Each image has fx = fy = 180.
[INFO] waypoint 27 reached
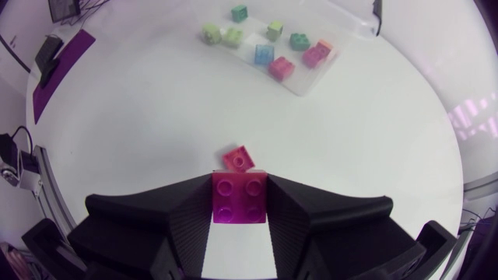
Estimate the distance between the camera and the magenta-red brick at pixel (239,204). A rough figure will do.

100 millimeters

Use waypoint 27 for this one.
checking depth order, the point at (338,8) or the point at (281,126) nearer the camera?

the point at (338,8)

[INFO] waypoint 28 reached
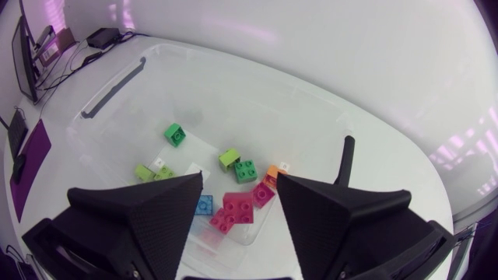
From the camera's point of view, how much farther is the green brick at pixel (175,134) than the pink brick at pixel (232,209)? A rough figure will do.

79 millimeters

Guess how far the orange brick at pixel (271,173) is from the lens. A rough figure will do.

271 millimeters

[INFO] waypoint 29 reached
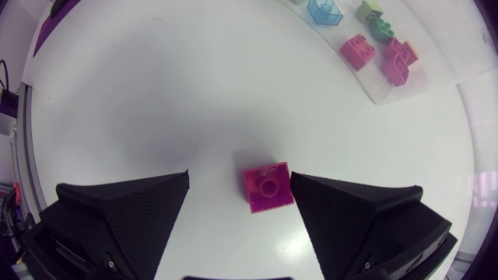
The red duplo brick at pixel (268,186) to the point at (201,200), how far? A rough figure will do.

57 millimeters

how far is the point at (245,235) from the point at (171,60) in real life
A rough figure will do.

177 millimeters

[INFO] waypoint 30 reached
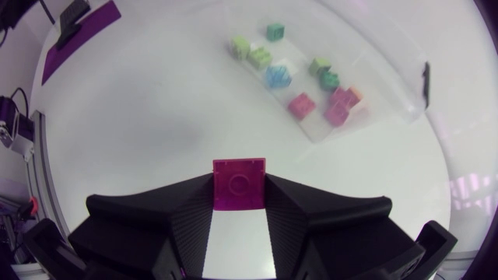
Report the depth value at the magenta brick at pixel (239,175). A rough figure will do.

96 millimeters

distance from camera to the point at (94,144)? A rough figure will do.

225 millimeters

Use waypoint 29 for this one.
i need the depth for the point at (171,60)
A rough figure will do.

159 millimeters

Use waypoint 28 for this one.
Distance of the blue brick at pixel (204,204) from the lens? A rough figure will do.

248 millimeters

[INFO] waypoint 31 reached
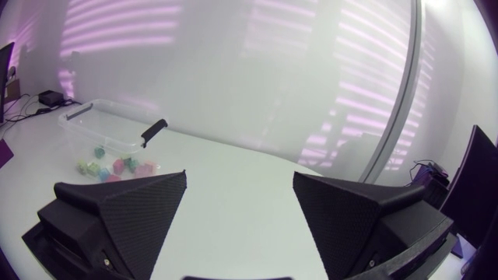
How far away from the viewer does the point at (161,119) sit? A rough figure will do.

395 millimeters

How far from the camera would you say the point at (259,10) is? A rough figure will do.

568 millimeters

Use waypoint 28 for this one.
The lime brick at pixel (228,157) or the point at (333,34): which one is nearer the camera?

the lime brick at pixel (228,157)

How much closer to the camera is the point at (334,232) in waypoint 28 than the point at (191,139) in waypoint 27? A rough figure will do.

200 millimeters

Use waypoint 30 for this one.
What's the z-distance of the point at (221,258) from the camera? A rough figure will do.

189 millimeters

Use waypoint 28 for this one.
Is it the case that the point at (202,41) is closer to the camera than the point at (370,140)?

nope

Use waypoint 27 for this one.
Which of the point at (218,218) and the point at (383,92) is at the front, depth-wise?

the point at (218,218)

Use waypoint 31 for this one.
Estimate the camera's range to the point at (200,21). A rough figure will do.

587 millimeters

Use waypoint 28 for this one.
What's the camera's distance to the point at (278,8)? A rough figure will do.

347 millimeters

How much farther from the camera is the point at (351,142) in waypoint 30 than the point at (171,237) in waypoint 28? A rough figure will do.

198 millimeters

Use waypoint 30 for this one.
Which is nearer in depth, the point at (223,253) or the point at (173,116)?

the point at (223,253)

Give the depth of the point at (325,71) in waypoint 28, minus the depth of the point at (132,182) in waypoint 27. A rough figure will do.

195 millimeters

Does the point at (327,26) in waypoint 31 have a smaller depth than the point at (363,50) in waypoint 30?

nope

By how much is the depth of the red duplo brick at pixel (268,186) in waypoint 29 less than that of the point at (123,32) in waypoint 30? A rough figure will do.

205 millimeters

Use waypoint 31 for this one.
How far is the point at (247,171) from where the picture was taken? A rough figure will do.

614 millimeters

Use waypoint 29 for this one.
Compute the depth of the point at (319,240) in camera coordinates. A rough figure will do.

67 millimeters

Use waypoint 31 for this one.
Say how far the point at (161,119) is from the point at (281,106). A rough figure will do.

482 millimeters

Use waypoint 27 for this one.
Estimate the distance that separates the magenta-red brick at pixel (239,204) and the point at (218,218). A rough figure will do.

16 millimeters

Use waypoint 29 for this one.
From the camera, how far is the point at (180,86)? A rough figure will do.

153 millimeters

